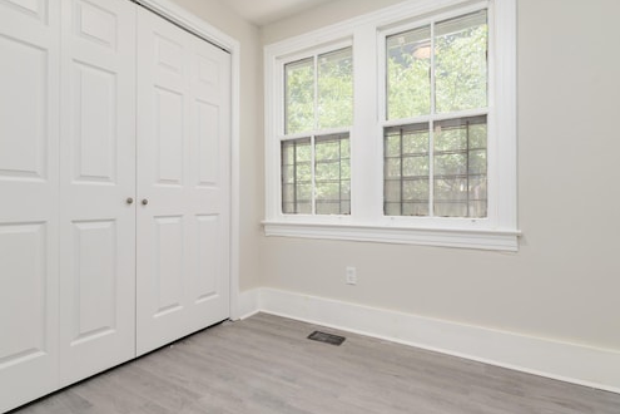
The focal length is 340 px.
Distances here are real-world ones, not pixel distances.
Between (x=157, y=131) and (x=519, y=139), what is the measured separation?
7.28ft

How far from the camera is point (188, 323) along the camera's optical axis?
2.41 m

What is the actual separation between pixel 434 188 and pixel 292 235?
119cm

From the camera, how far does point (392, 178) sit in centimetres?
250

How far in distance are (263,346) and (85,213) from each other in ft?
4.44

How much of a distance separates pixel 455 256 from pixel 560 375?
0.80m

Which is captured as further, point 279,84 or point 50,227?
point 279,84

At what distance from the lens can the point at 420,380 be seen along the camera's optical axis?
1.89 metres

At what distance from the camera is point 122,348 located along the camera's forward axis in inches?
78.4

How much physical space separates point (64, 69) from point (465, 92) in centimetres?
232

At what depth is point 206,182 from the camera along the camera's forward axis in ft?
8.37

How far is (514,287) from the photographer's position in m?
2.06

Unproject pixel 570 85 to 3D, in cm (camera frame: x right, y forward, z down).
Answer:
(142, 190, -66)

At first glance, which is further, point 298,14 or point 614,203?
point 298,14

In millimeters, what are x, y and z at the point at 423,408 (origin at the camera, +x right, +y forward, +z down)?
(532, 1634, 941)

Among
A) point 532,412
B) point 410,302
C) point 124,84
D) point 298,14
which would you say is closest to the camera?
point 532,412

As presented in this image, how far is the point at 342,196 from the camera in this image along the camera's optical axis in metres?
2.73

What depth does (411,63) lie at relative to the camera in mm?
2426

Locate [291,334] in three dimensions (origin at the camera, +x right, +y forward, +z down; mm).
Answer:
(-140, 2513, 928)

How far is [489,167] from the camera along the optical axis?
7.05 feet

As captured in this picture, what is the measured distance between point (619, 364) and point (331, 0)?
9.55 ft

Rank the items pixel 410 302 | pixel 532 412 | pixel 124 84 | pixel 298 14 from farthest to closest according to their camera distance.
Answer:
pixel 298 14 → pixel 410 302 → pixel 124 84 → pixel 532 412

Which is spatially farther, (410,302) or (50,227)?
(410,302)
